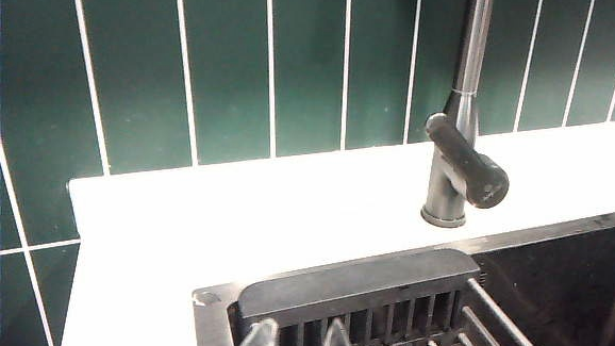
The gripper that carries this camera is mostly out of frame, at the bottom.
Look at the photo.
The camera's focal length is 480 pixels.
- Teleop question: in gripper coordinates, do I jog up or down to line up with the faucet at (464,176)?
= down
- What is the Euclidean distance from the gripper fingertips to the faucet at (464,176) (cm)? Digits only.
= 34.9
